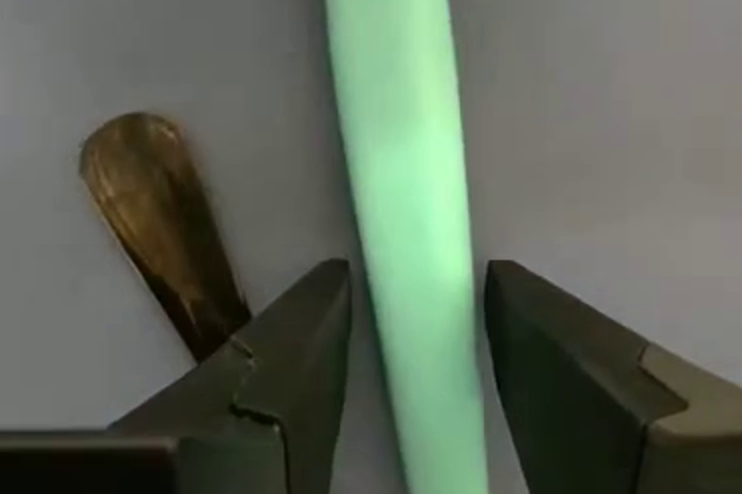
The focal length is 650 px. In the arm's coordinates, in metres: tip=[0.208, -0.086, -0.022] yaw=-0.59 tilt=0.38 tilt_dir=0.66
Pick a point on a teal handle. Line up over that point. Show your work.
Teal handle: at (401, 209)
Where the gripper would land: (435, 296)
Error right in the image ≈ -0.010 m
Error up in the image ≈ 0.015 m
Image right, in the arm's axes = (cos(yaw), sin(yaw)) = (cos(-0.59), sin(-0.59)) = (0.831, -0.556)
Image up, in the arm's axes = (-sin(yaw), cos(yaw)) = (0.556, 0.831)
Move = error right × image right + error up × image up = -0.010 × (0.831, -0.556) + 0.015 × (0.556, 0.831) = (0.000, 0.018) m
New position = tip + move = (0.208, -0.086) + (0.000, 0.018) = (0.208, -0.068) m
Distance to move = √(0.000² + 0.018²) = 0.018 m
Lined up before moving (within 0.02 m)? 0.018 < 0.02, so yes
